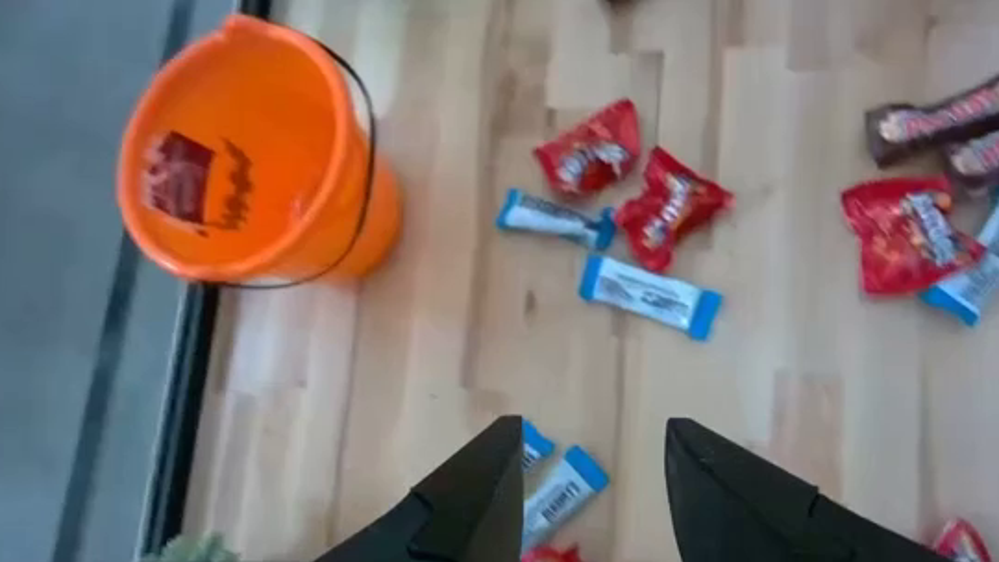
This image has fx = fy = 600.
(1) To push the orange basket located at column 243, row 167 aside, should the gripper travel along the left or right part of the frame?
[1] left
[2] right
Solution: 1
(2) If something struck the orange basket located at column 243, row 167 on its left as seen in the photo, would the orange basket located at column 243, row 167 move toward the middle or the edge of the frame?
[1] the middle
[2] the edge
Solution: 1
